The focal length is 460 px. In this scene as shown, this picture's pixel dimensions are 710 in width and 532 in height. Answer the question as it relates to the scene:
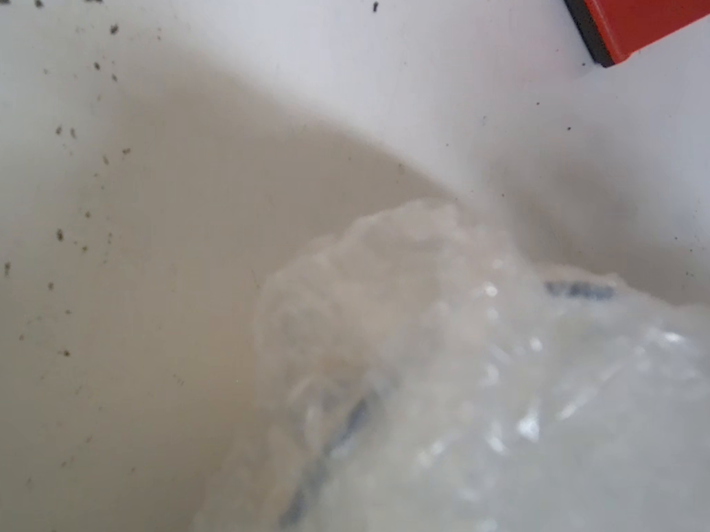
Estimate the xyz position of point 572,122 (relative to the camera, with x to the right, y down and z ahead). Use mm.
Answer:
(94, -60, 244)

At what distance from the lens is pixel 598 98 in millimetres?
265

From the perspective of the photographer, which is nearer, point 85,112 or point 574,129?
point 85,112

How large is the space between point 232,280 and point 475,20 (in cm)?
13.7

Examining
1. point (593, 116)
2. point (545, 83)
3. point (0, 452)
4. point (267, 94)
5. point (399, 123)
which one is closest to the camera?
point (0, 452)

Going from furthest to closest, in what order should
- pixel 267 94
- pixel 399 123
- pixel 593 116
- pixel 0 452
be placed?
pixel 593 116
pixel 399 123
pixel 267 94
pixel 0 452

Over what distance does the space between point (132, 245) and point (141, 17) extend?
48 millimetres

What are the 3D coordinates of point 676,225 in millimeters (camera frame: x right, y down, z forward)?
(189, -21, 337)

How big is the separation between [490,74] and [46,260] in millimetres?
171

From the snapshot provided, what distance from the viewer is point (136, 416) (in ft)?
0.31

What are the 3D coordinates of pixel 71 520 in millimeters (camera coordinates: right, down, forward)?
(-59, 50, 83)

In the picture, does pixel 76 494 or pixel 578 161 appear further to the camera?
pixel 578 161

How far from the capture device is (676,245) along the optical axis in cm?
33.6

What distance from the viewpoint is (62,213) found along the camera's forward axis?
8.5 centimetres

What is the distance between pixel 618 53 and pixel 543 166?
69mm

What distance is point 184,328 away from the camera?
102mm

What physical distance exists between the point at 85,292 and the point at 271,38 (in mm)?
78

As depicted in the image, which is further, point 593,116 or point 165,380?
point 593,116

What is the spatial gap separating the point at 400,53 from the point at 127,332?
11.8cm

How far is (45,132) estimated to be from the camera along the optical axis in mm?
83

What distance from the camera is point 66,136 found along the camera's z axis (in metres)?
0.09

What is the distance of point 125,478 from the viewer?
92 mm

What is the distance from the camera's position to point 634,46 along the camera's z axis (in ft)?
0.83
